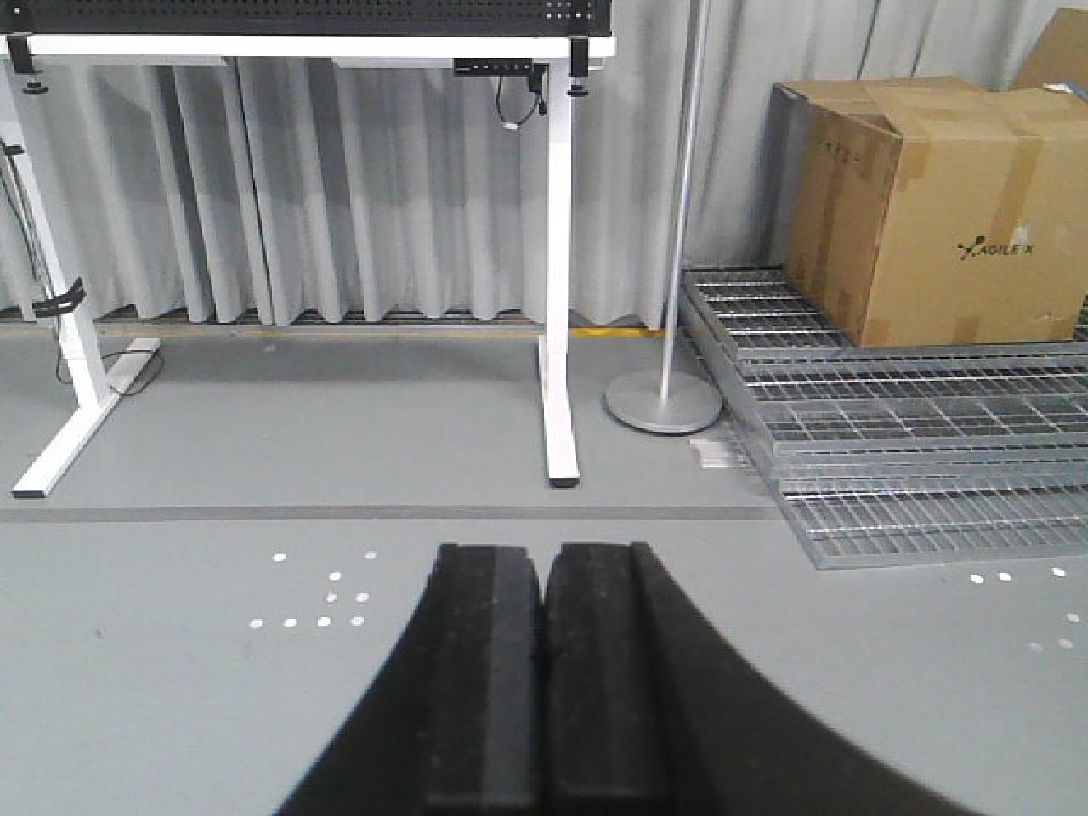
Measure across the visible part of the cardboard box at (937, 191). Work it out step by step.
True span ≈ 52.7 cm
Edges: (937, 90), (937, 344)
Apparent span = 344 − 90 = 254 px
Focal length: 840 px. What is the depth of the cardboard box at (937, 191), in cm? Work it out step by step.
Depth = focal length × true span / apparent span = 840 × 52.7 / 254 = 174.3 cm
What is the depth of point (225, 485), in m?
1.70
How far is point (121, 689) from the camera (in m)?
1.25
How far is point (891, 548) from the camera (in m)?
1.53
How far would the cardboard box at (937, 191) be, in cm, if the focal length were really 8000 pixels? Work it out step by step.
Depth = focal length × true span / apparent span = 8000 × 52.7 / 254 = 1659.8 cm
